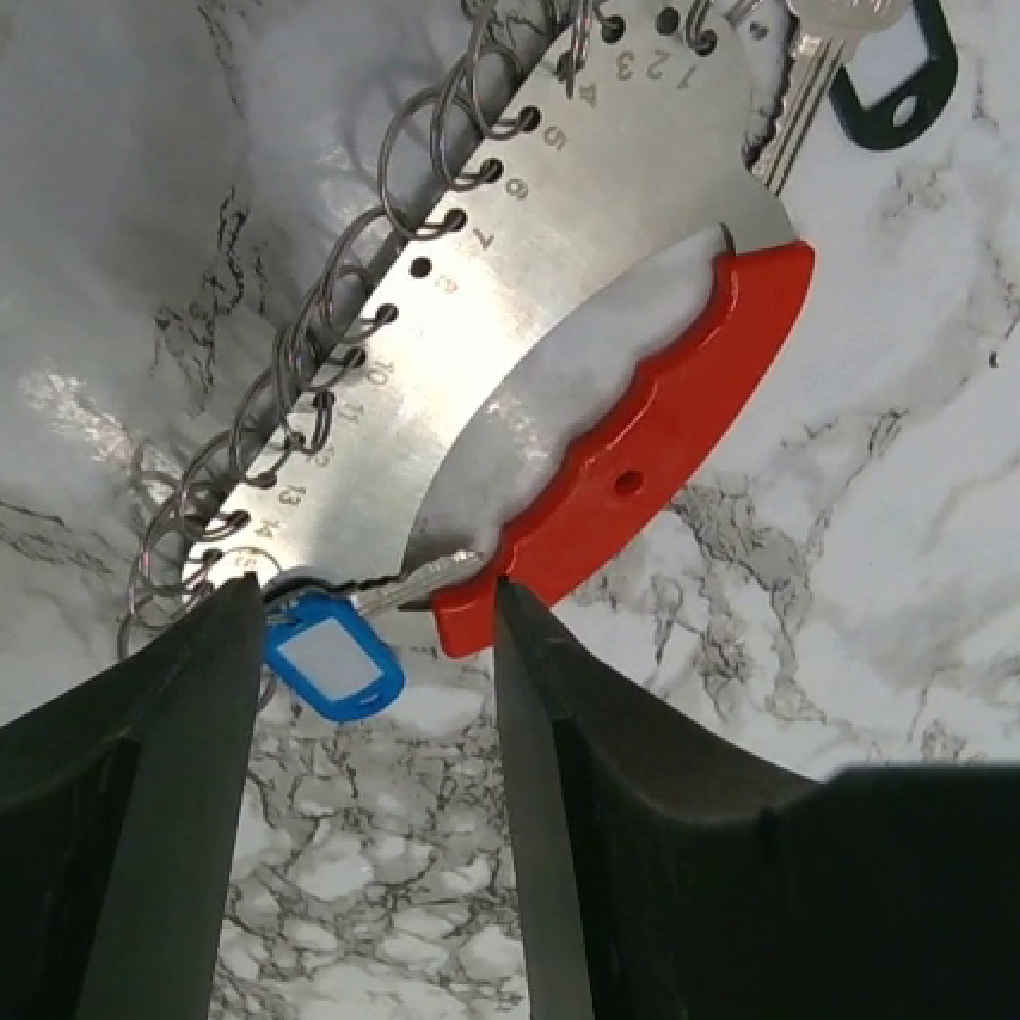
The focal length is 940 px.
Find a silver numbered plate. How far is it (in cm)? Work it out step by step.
Location: (531, 304)
Edge pixels: (242, 508), (751, 74)
Apparent size = √((751 - 242)² + (508 - 74)²) = 669 px
True size ≈ 12.0 cm
Distance = focal length × true size / apparent size = 940 × 12.0 / 669 = 16.9 cm
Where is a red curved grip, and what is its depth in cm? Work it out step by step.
Location: (650, 445)
Edge pixels: (463, 655), (808, 246)
Apparent size = √((808 - 463)² + (655 - 246)²) = 535 px
True size ≈ 11.6 cm
Distance = focal length × true size / apparent size = 940 × 11.6 / 535 = 20.4 cm
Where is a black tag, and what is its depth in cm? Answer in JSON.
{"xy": [896, 68], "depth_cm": 16.7}
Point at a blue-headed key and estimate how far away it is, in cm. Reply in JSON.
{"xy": [335, 660], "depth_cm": 21.0}
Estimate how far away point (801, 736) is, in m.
0.299
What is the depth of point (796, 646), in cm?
26.8
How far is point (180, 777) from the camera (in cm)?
9.3
